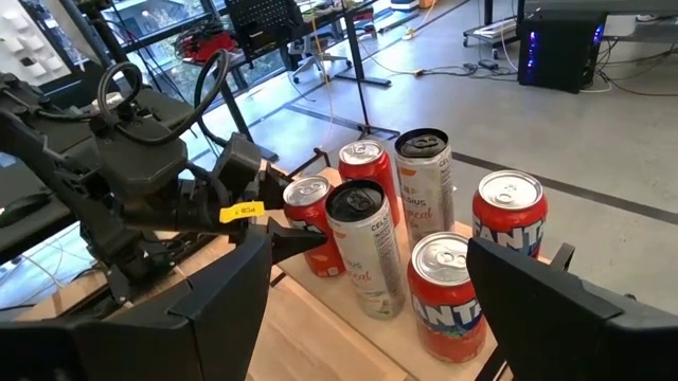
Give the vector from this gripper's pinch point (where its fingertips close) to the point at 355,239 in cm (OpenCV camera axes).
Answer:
(-0.2, 2.4, 18.6)

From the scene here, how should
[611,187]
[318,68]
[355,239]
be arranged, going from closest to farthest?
1. [355,239]
2. [611,187]
3. [318,68]

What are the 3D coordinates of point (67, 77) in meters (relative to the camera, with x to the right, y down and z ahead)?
(-2.083, -0.839, 2.533)

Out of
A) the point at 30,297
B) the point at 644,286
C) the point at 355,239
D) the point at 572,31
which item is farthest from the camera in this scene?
the point at 572,31

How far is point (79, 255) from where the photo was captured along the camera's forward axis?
2.247 meters

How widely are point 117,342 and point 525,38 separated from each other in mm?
3142

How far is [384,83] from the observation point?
132.44 inches

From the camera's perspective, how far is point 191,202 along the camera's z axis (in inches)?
13.26

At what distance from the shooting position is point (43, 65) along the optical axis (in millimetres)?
2465

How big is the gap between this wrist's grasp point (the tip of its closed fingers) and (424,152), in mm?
244

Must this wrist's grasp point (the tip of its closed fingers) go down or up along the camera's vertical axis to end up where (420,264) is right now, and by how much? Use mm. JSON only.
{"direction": "down", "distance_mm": 41}

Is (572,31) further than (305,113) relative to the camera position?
No

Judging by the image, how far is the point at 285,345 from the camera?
0.540m

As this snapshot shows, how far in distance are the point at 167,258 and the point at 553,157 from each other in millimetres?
2109

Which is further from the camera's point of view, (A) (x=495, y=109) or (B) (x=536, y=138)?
(A) (x=495, y=109)

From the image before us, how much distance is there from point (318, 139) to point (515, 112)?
4.951 ft

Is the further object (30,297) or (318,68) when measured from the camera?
(318,68)

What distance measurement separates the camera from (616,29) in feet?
8.376

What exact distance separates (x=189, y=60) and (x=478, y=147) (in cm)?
219.5

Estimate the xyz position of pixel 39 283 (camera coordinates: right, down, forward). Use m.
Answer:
(-1.953, 0.595, 2.162)

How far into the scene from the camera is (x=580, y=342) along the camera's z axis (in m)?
0.063

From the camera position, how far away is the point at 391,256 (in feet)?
1.059

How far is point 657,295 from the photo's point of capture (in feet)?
4.252

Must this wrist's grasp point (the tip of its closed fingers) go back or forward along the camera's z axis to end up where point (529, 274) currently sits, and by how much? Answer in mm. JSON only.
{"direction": "back", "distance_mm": 31}

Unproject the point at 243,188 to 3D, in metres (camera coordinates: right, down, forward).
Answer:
(-0.107, -0.001, 0.358)

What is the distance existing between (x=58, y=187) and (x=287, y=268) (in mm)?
401

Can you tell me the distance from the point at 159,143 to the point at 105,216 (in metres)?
0.434
